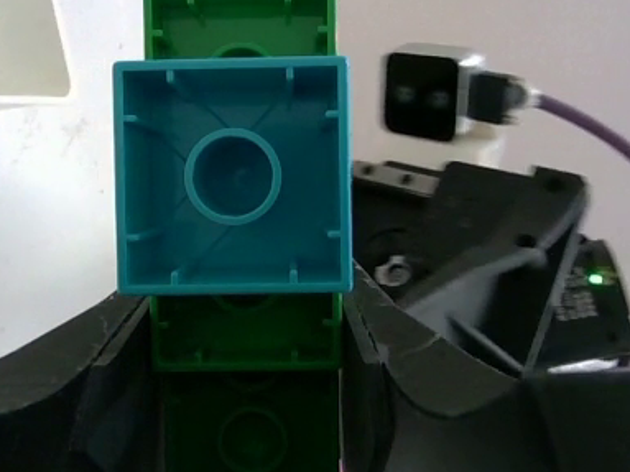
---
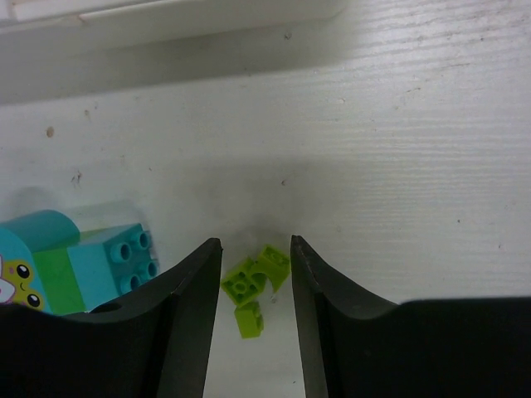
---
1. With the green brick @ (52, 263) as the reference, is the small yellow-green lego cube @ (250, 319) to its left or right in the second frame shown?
right
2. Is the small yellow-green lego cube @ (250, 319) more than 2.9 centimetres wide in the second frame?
no
